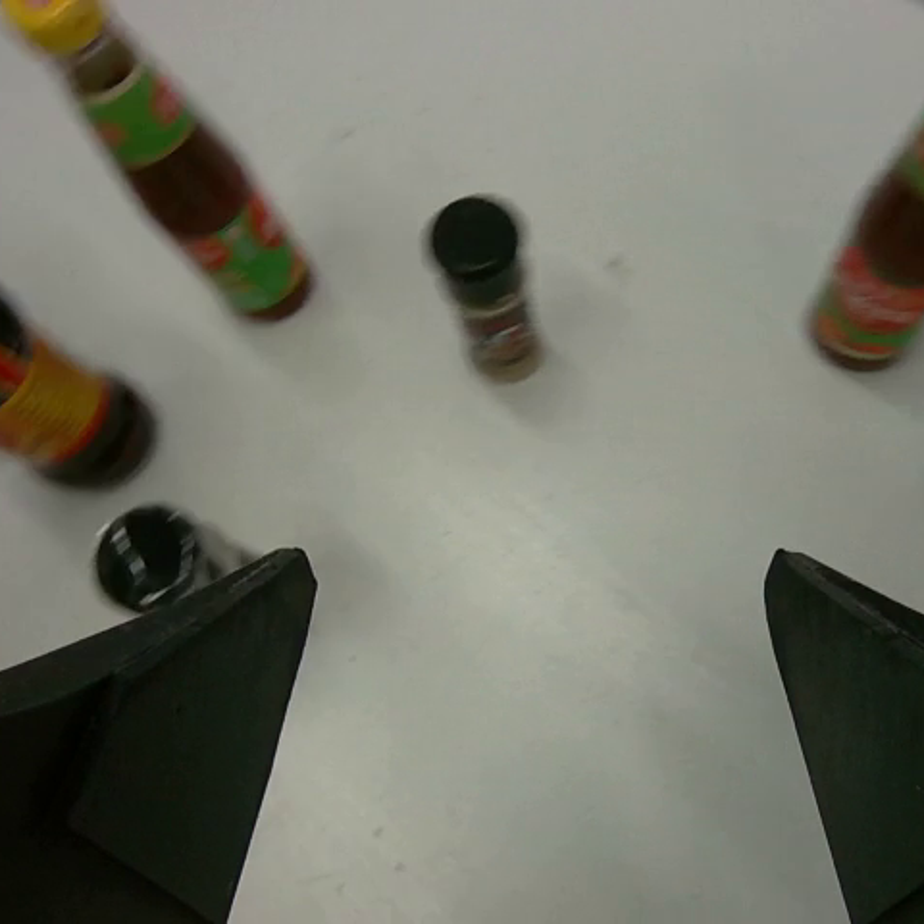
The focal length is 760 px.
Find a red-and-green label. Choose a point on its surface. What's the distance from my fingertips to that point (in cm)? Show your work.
Where the fingertips would meet: at (534, 565), depth ≈ 14.9 cm
Red-and-green label: at (141, 116), depth ≈ 29.2 cm
Ahead = object depth - fingertip depth = 29.2 - 14.9 = 14.3 cm
Right of the fingertips ≈ -15.3 cm
Down from the fingertips ≈ -15.4 cm
Total distance = √(ahead² + right² + down²) = √(14.3² + (-15.3)² + (-15.4)²) = 26.0 cm
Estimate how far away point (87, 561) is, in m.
0.386
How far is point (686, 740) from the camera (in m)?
0.334
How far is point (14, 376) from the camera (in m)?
0.311
